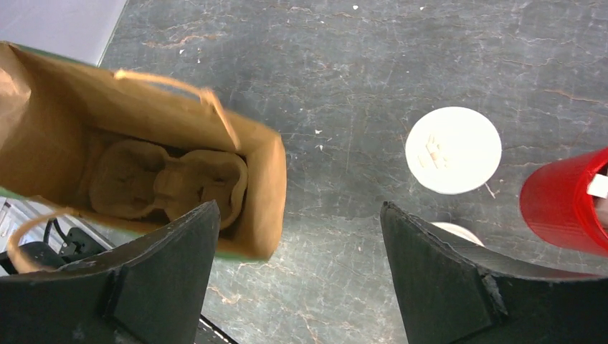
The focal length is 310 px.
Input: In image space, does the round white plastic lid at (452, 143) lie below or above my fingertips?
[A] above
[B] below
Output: [A] above
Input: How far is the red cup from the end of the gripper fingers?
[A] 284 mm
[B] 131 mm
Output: [A] 284 mm
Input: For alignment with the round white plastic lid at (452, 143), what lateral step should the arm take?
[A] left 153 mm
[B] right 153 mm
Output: [B] right 153 mm
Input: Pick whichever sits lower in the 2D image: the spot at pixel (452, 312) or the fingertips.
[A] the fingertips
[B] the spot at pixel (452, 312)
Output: [B] the spot at pixel (452, 312)
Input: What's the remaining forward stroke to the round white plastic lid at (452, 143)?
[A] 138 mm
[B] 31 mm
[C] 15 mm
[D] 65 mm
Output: [A] 138 mm
